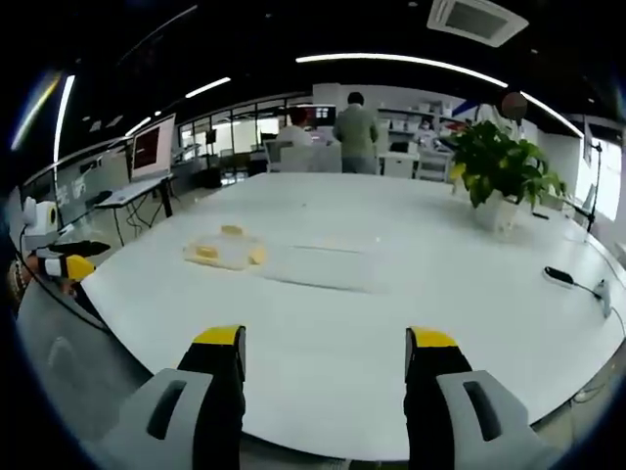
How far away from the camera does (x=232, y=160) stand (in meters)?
4.71

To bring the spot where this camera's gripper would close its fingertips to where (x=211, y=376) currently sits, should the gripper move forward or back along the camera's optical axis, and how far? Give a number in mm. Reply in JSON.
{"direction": "back", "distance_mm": 70}

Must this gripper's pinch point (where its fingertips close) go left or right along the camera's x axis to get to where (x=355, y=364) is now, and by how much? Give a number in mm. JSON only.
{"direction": "right", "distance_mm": 26}

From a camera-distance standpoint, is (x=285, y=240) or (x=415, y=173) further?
(x=415, y=173)

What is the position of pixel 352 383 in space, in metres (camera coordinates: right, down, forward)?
(0.032, 0.146, 0.171)

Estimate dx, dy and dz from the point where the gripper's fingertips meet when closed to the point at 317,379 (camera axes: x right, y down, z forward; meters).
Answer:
(-0.015, 0.088, 0.049)

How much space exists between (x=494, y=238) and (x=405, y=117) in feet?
17.41

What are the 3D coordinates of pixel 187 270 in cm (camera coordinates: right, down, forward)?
(-26.1, 6.2, 34.1)

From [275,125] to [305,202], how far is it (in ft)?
16.86

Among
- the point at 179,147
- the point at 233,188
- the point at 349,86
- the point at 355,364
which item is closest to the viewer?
the point at 355,364

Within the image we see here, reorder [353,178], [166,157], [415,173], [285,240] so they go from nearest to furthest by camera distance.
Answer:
1. [285,240]
2. [166,157]
3. [353,178]
4. [415,173]

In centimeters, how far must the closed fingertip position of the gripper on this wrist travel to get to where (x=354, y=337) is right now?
11.8

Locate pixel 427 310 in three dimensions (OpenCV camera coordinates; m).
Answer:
(0.150, 0.101, 0.251)

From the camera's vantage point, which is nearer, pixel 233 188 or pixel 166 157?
pixel 166 157

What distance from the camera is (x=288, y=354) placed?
204 mm

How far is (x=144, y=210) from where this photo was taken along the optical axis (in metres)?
3.10

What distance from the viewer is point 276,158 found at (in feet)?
7.76

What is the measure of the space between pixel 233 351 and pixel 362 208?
0.59 metres

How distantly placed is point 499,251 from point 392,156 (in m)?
2.65

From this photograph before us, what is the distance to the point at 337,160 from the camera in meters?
1.47

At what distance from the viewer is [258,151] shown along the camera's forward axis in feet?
15.38

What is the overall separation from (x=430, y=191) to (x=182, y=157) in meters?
5.87

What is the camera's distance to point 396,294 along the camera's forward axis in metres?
0.29

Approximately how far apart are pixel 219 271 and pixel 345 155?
95.98 inches

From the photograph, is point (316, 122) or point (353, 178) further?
point (316, 122)

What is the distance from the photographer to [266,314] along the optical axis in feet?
0.85

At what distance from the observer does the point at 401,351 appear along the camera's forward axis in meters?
0.20
